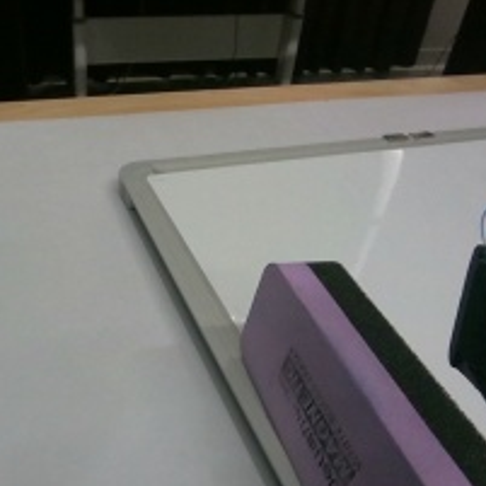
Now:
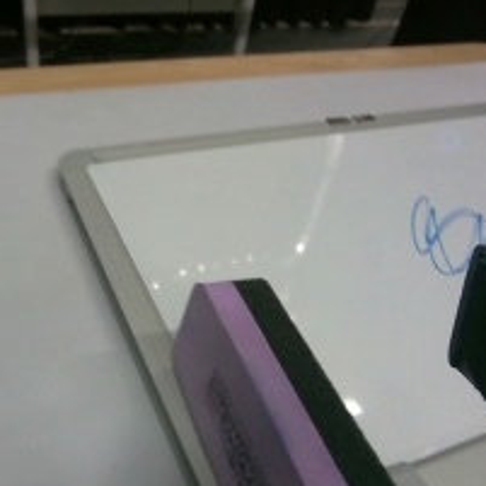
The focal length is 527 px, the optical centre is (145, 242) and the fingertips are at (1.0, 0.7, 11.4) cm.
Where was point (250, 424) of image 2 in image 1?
[332, 395]
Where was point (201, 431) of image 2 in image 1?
[275, 416]
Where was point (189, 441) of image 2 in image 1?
[262, 427]
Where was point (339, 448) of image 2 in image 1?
[431, 414]
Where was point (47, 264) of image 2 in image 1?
[110, 264]
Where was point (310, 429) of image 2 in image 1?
[399, 395]
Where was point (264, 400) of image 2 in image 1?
[348, 367]
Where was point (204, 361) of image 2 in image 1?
[277, 340]
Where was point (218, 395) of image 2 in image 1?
[294, 372]
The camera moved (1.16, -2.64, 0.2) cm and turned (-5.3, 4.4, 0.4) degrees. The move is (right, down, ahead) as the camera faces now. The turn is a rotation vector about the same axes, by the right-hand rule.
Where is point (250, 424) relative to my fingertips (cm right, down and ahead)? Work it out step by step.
Match in image 1: (332, 395)
Lens distortion: small
Without the rotation = (332, 395) rotated by (5.3, -4.4, -0.4) degrees = (285, 339)
Shift in y = 339 − 424 = -85 px
Pixels from centre = 339 − 242 = 97 px
Depth = (focal length × move down − pixels from centre × move ahead) / shift = (527 × (-2.64) − 97 × 0.2) / (-85) = (-1391.28 − 19.4) / (-85) = -1410.68 / (-85) = 16.6 cm
Right of the camera = (x − centre x) × depth / focal length = (250 − 145) × 16.6 / 527 = 3.3 cm
Down from the camera = (y − centre y) × depth / focal length = (424 − 242) × 16.6 / 527 = 5.7 cm
From the fingertips = (right, down, depth) − fingertips = (3.3, 5.7, 16.6) − (1.0, 0.7, 11.4) = (2.3, 5.0, 5.2) cm
Is that point where the fingertips would close? no
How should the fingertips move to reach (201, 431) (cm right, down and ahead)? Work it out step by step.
Match in image 1: (275, 416)
Lens distortion: small
Without the rotation = (275, 416) rotated by (5.3, -4.4, -0.4) degrees = (231, 360)
Shift in y = 360 − 431 = -71 px
Pixels from centre = 360 − 242 = 118 px
Depth = (focal length × move down − pixels from centre × move ahead) / shift = (527 × (-2.64) − 118 × 0.2) / (-71) = (-1391.28 − 23.6) / (-71) = -1414.88 / (-71) = 19.9 cm
Right of the camera = (x − centre x) × depth / focal length = (201 − 145) × 19.9 / 527 = 2.1 cm
Down from the camera = (y − centre y) × depth / focal length = (431 − 242) × 19.9 / 527 = 7.1 cm
From the fingertips = (right, down, depth) − fingertips = (2.1, 7.1, 19.9) − (1.0, 0.7, 11.4) = (1.1, 6.4, 8.5) cm
Is that point where the fingertips would close? no
